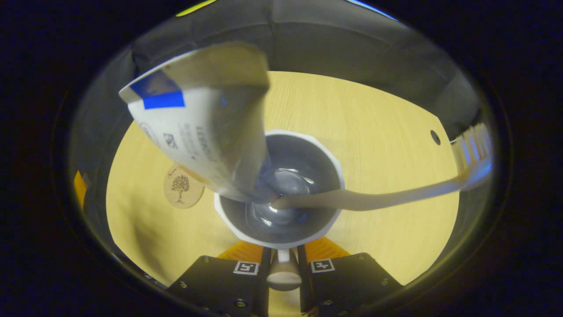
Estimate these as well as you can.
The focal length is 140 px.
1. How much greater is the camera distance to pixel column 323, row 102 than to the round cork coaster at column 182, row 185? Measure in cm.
7.9 centimeters
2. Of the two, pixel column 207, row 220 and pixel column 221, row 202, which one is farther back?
pixel column 207, row 220
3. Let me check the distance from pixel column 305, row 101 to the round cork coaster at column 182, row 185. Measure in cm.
28.3 centimeters
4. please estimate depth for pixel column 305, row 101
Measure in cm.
25.9 centimeters
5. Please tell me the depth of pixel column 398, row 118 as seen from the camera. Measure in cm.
24.4 centimeters
